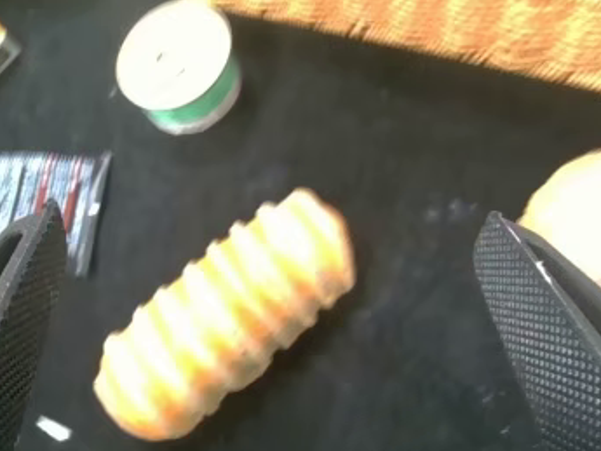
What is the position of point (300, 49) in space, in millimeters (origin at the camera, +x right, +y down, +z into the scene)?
(-1, -104, 344)

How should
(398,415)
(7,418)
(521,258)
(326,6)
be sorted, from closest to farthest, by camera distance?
(7,418) < (521,258) < (398,415) < (326,6)

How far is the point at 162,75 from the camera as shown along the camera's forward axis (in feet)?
1.026

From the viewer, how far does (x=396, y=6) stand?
30.5 centimetres

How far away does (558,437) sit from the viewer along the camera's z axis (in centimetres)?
9.5

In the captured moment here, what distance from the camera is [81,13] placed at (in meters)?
0.382

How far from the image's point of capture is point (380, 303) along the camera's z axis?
28.9cm

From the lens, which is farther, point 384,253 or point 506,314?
point 384,253

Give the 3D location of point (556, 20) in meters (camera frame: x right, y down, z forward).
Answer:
(0.113, -0.092, 0.274)

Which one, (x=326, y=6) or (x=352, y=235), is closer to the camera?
(x=352, y=235)

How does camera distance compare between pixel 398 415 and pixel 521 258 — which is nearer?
pixel 521 258

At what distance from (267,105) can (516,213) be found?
147 millimetres

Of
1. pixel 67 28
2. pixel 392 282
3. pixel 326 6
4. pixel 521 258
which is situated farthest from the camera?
pixel 67 28

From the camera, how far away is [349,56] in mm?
337

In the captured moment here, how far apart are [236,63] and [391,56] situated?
0.289ft

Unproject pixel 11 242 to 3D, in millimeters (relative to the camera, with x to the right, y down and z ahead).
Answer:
(-55, 3, 102)

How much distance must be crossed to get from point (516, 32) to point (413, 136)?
67 mm

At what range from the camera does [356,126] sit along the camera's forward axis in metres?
0.323

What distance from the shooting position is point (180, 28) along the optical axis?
1.052ft

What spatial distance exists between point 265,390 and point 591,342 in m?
0.215

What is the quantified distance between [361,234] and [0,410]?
233 millimetres

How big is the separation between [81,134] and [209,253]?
13.7 centimetres

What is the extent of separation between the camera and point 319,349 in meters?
0.286
